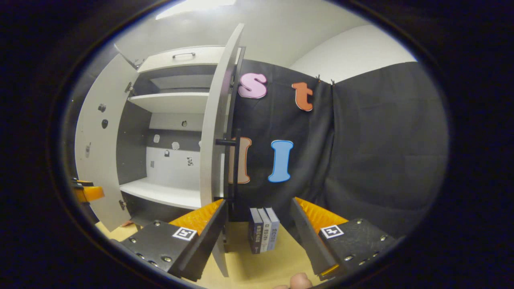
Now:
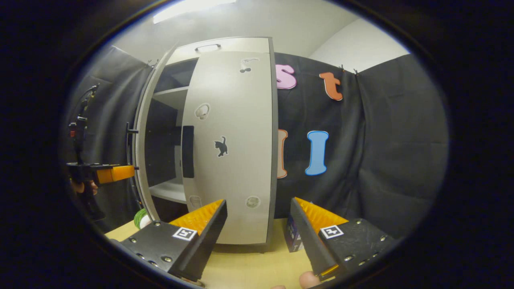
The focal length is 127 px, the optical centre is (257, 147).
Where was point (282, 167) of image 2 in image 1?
[245, 174]
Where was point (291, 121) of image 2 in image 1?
[256, 130]
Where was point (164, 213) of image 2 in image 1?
[135, 211]
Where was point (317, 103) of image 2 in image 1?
[284, 113]
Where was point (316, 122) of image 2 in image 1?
[281, 131]
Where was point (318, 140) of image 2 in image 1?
[282, 149]
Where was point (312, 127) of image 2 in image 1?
[277, 136]
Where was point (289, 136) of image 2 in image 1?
[253, 144]
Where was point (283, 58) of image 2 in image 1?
[259, 67]
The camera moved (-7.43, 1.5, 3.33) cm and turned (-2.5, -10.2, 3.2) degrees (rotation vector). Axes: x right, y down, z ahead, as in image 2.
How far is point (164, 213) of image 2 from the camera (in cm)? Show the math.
In image 1: (135, 211)
Lens distortion: too large to triangulate
Estimated depth ≈ 39.7 cm
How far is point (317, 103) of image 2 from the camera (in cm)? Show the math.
In image 1: (284, 113)
Lens distortion: too large to triangulate
Estimated depth ≈ 65.2 cm
